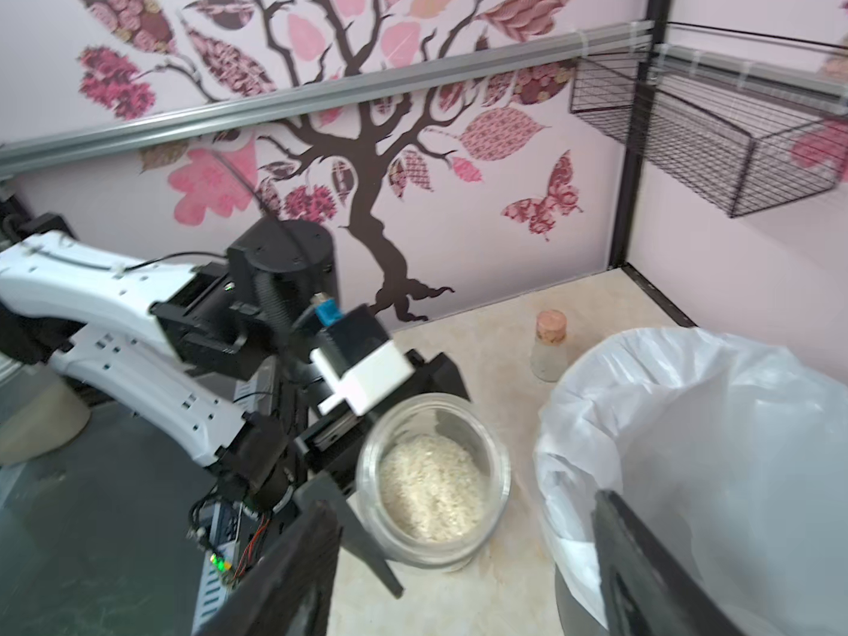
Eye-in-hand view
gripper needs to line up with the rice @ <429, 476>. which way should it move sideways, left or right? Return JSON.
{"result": "left"}

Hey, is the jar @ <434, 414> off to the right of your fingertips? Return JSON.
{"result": false}

